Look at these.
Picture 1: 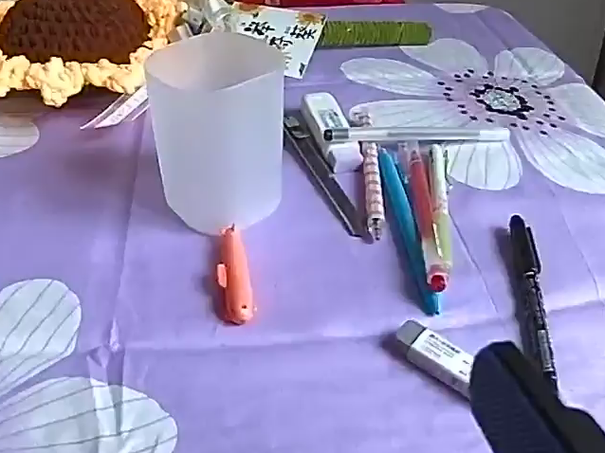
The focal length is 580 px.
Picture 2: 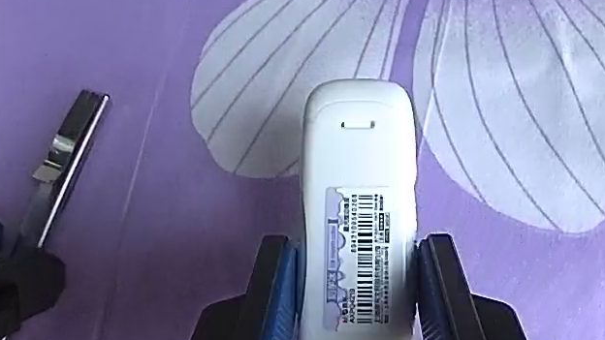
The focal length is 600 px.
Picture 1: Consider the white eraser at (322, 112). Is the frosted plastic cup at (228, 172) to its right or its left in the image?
Left
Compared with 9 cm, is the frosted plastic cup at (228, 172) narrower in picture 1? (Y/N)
Y
